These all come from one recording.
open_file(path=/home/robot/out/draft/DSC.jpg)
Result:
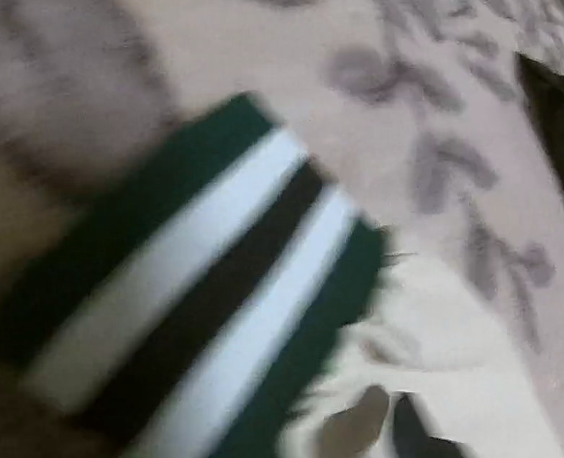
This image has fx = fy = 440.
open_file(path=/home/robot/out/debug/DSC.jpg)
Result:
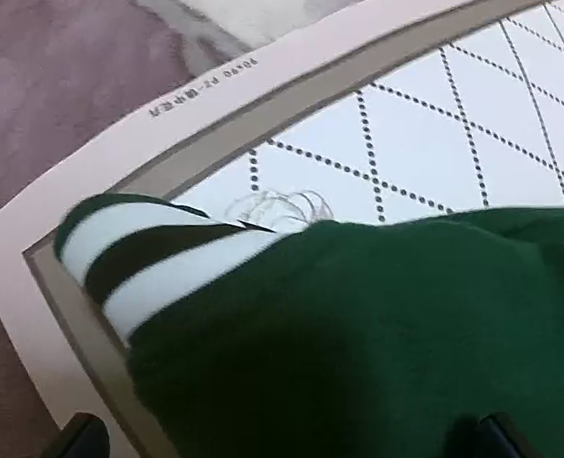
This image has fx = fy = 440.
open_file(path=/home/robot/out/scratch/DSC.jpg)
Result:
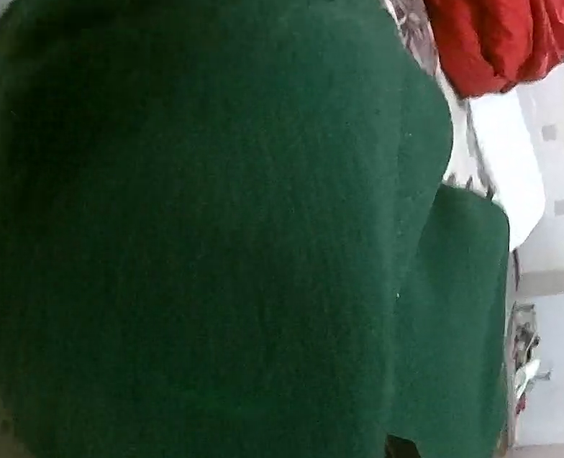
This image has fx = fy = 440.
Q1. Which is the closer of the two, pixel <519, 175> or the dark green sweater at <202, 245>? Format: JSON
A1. {"result": "dark green sweater at <202, 245>"}

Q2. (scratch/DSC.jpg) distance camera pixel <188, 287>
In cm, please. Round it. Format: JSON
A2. {"result_cm": 6}

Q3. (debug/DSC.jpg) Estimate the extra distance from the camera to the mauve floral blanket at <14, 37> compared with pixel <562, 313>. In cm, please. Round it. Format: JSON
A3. {"result_cm": 13}

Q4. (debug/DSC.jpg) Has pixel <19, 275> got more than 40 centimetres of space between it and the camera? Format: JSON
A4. {"result": false}

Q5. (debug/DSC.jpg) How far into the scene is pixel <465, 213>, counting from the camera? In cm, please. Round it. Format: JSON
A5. {"result_cm": 20}

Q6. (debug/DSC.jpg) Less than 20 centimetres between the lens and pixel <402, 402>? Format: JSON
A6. {"result": true}

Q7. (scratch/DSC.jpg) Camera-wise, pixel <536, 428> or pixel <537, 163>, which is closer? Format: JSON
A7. {"result": "pixel <537, 163>"}

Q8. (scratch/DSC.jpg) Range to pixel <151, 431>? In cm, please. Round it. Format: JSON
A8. {"result_cm": 6}

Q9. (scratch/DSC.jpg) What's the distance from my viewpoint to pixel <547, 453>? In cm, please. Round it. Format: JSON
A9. {"result_cm": 146}

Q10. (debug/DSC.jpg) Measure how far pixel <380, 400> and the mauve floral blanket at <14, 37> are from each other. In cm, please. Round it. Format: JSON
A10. {"result_cm": 31}

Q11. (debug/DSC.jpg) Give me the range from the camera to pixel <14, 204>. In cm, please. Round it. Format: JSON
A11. {"result_cm": 20}

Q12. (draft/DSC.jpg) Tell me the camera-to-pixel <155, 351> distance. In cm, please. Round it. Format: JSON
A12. {"result_cm": 8}

